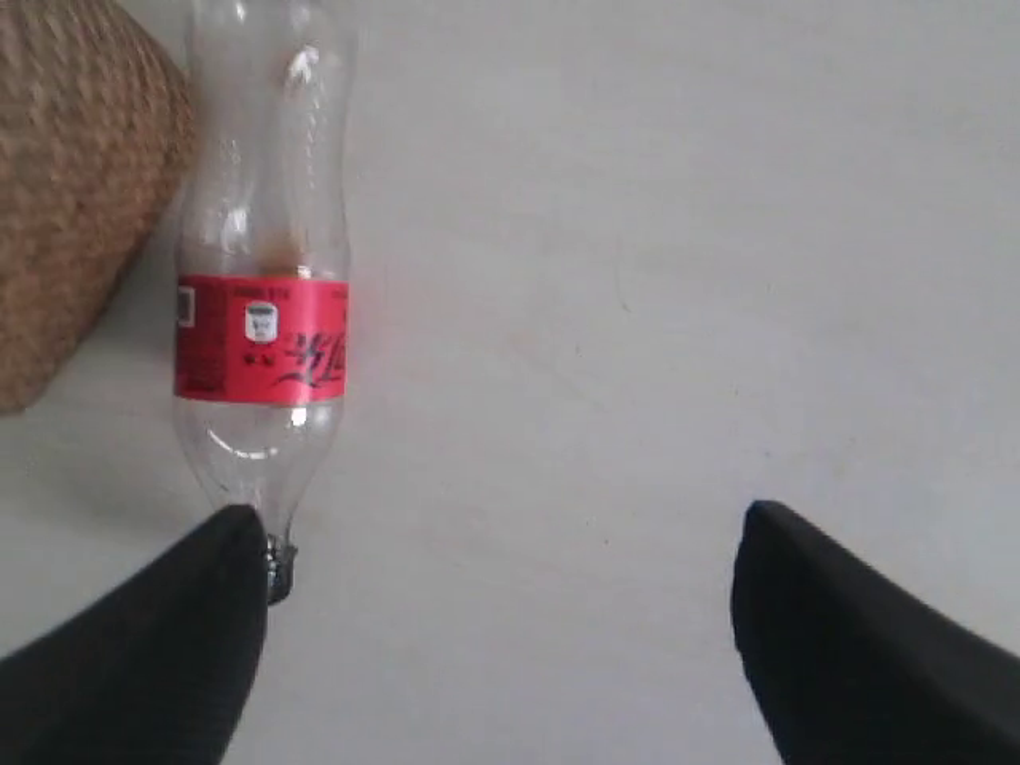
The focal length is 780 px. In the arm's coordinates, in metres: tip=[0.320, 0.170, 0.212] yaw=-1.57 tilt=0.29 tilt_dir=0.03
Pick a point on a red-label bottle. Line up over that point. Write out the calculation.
Red-label bottle: pixel (263, 327)
Where the gripper would land: (502, 393)
Gap right in the picture: about -0.084 m
Gap up in the picture: about 0.029 m
Picture right, in the arm's axes = (cos(yaw), sin(yaw)) = (cos(-1.57), sin(-1.57)) = (0.001, -1.000)
Picture up, in the arm's axes = (-sin(yaw), cos(yaw)) = (1.000, 0.001)
Move = gap right * picture right + gap up * picture up = -0.084 * (0.001, -1.000) + 0.029 * (1.000, 0.001) = (0.029, 0.084) m
New position = tip + move = (0.320, 0.170) + (0.029, 0.084) = (0.349, 0.254) m
Length of the move = sqrt(0.029^2 + 0.084^2) = 0.089 m
Already lined up (within 0.02 m)? 0.089 >= 0.02, so no
